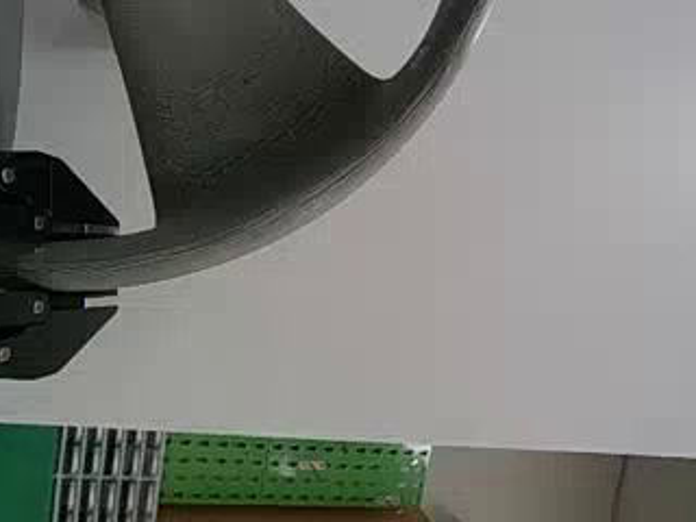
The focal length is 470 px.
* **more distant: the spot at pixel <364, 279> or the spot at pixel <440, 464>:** the spot at pixel <440, 464>
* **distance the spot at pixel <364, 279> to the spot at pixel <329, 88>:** 22.9cm
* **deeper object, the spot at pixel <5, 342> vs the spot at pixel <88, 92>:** the spot at pixel <88, 92>
